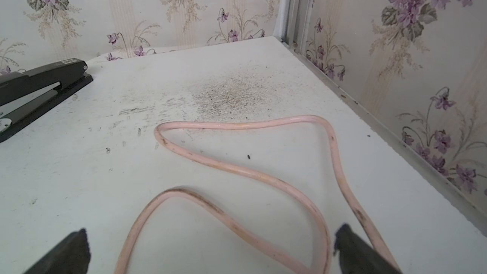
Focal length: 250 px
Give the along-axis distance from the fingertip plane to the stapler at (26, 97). 8.9in.
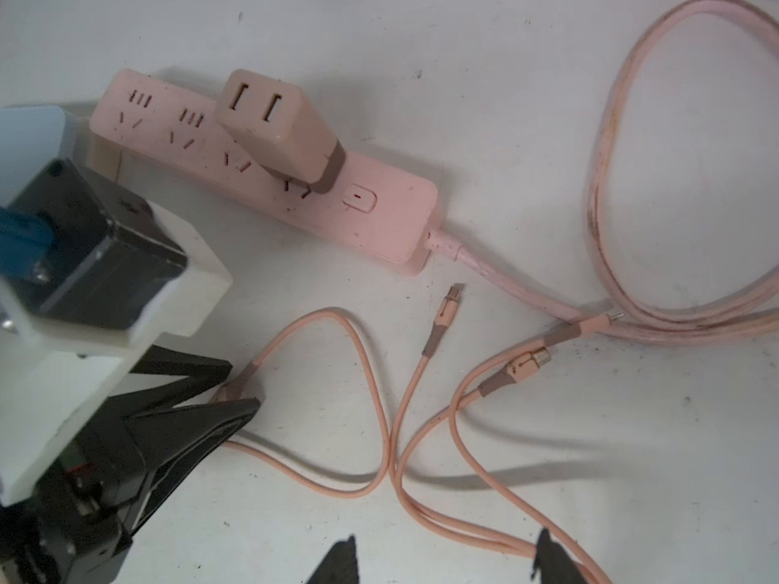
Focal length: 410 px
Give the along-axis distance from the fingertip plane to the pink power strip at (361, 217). 5.9in.
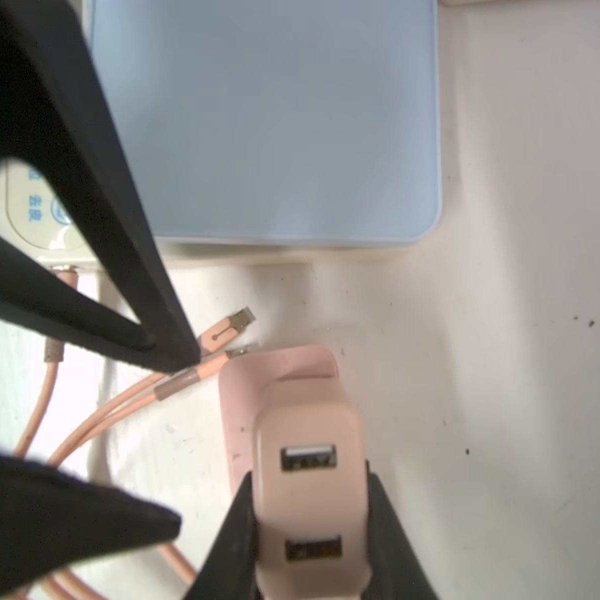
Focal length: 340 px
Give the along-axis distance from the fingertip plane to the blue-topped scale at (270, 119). 2.7in.
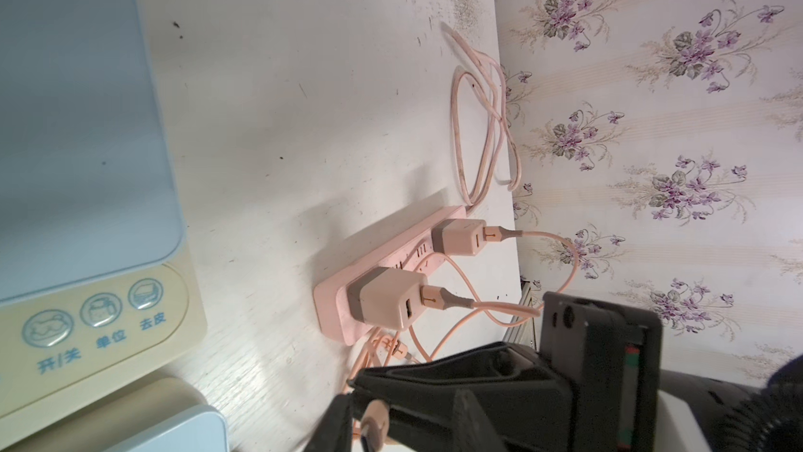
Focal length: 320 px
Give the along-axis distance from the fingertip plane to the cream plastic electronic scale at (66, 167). 1.8in.
